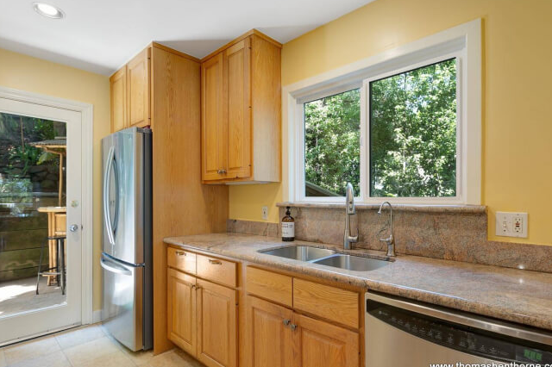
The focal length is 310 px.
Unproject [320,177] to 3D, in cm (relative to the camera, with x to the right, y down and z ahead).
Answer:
(34, -5, 234)

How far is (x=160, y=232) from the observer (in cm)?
241

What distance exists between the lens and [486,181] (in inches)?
58.7

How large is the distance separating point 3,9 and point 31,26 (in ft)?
0.66

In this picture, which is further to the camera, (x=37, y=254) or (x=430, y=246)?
(x=37, y=254)

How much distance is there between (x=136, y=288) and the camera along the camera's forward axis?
90.7 inches

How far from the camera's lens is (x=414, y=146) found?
184 centimetres

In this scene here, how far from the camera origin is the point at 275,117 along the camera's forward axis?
2.40 metres

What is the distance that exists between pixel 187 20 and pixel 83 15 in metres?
0.68

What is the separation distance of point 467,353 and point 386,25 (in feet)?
5.70

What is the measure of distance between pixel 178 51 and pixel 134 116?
2.19 feet

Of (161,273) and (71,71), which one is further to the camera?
(71,71)

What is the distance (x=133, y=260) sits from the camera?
231cm

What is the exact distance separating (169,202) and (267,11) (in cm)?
158

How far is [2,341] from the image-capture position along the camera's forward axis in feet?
8.04

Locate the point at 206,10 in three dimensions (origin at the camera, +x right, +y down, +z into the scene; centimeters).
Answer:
(-46, -114, 201)

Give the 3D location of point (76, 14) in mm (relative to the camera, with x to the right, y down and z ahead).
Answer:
(-1327, -1127, 2024)

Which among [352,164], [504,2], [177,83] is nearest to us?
[504,2]

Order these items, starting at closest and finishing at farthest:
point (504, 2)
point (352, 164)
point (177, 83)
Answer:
point (504, 2), point (352, 164), point (177, 83)

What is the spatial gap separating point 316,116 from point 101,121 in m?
2.13

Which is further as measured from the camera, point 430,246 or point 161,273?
point 161,273

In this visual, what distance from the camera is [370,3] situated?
1.91m

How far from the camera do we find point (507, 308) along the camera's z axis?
899 mm
